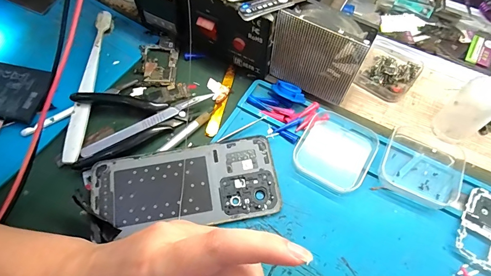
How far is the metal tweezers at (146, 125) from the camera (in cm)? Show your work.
Edge pixels: (80, 155), (209, 93)
Actual span parallel to the image plane ≈ 13.9 cm
Span in the image = √((209 - 80)² + (155 - 93)²) = 143 px
Focal length ≈ 310 px
Distance from the camera = focal length × actual span / span in the image = 310 × 13.9 / 143 = 30.1 cm
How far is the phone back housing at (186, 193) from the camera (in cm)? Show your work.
Edge pixels: (90, 204), (275, 174)
Actual span parallel to the image plane ≈ 16.3 cm
Span in the image = √((275 - 90)² + (204 - 174)²) = 187 px
Distance from the camera = focal length × actual span / span in the image = 310 × 16.3 / 187 = 27.0 cm
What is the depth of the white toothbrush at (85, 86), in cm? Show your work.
Edge pixels: (107, 11), (68, 164)
Actual span parallel to the image plane ≈ 16.3 cm
Span in the image = √((107 - 68)² + (164 - 11)²) = 158 px
Distance from the camera = focal length × actual span / span in the image = 310 × 16.3 / 158 = 32.0 cm
